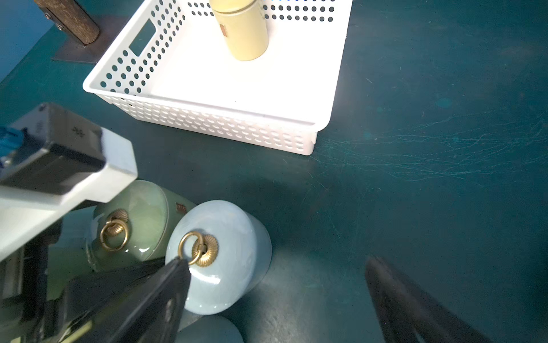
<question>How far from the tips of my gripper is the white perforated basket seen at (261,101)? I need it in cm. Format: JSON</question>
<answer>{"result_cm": 27.3}</answer>
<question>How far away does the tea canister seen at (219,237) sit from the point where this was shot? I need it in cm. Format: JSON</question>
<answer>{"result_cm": 16.1}</answer>
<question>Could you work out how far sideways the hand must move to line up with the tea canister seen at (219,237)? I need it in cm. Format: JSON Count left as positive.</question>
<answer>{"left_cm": 4.6}</answer>
